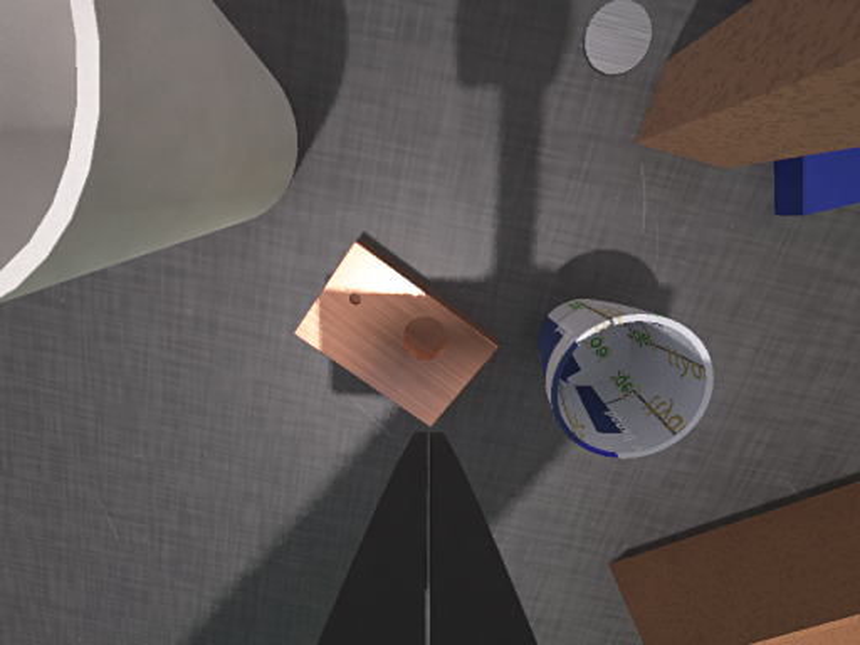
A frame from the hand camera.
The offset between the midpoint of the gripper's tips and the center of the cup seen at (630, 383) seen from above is 6.1 centimetres.
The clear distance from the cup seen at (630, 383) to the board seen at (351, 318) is 1.5 centimetres.
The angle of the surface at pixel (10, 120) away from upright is 8 deg.
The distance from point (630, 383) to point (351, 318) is 11.0 centimetres.
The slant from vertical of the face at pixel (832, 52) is 0 deg.
